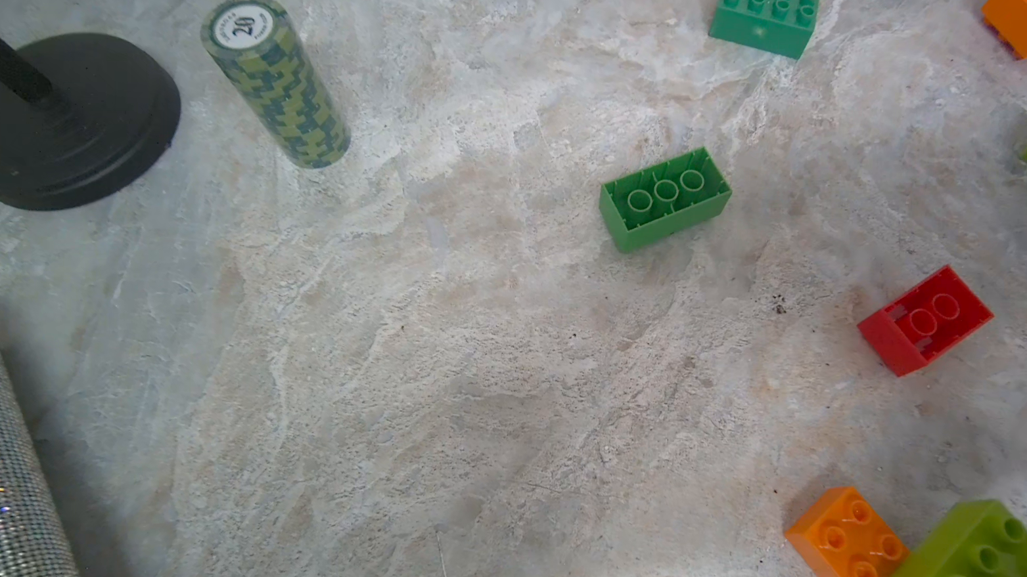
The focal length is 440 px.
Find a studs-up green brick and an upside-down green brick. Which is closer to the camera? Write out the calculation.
Studs-up green brick: pixel (764, 13), depth ≈ 28.1 cm
Upside-down green brick: pixel (666, 197), depth ≈ 24.2 cm
Depths: 24.2 < 28.1
Closer: upside-down green brick
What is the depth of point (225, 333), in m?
0.224
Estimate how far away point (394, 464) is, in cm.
20.5
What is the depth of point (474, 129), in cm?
26.9
